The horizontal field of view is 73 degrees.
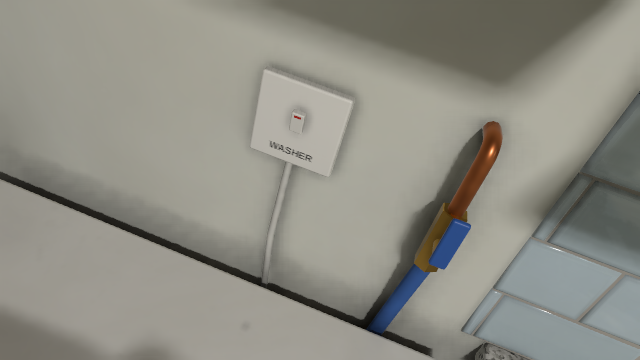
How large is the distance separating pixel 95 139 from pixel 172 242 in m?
0.156

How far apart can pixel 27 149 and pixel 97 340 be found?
11.28 inches

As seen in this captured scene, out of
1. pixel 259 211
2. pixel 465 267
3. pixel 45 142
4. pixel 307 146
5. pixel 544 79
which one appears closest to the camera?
pixel 544 79

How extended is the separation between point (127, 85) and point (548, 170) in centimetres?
41.1

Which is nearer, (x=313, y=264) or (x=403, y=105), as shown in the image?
(x=403, y=105)

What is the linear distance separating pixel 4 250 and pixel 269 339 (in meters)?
0.287

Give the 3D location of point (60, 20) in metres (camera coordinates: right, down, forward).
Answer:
(-0.256, -0.157, 0.428)

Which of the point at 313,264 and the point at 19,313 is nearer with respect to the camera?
the point at 19,313

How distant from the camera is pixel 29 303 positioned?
40.9 cm

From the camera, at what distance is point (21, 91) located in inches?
19.43

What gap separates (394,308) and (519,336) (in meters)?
0.142

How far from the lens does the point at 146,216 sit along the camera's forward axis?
21.53 inches

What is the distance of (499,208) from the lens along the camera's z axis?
0.402m

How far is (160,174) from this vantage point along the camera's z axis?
0.501m

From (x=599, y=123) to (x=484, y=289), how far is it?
0.204 metres

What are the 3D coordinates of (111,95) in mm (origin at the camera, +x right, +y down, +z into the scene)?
(-221, -90, 460)

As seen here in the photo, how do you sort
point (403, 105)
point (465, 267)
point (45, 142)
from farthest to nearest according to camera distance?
point (45, 142) → point (465, 267) → point (403, 105)

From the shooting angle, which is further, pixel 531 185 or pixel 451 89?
pixel 531 185

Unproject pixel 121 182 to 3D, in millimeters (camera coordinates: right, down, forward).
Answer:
(-241, 3, 527)

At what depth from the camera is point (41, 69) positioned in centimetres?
46.8

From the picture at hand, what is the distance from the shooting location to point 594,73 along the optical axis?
321mm

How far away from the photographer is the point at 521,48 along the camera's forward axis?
32.6cm

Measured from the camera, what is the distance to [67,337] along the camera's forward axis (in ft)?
1.288
